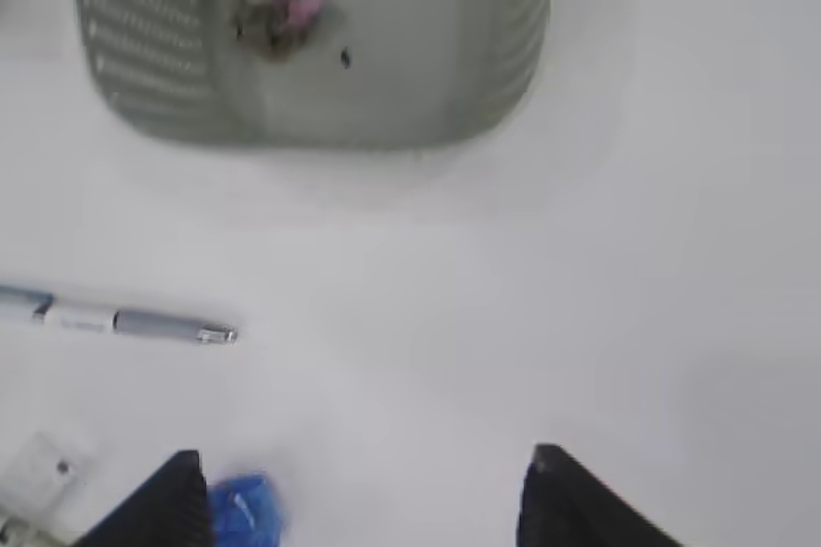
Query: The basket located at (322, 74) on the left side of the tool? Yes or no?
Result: Yes
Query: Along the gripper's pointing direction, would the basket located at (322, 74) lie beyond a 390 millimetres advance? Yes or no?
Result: No
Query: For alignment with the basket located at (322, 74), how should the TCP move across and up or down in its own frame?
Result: 12 millimetres to the left, then 42 millimetres up
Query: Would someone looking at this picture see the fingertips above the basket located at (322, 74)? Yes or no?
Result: No
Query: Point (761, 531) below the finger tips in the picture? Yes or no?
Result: Yes
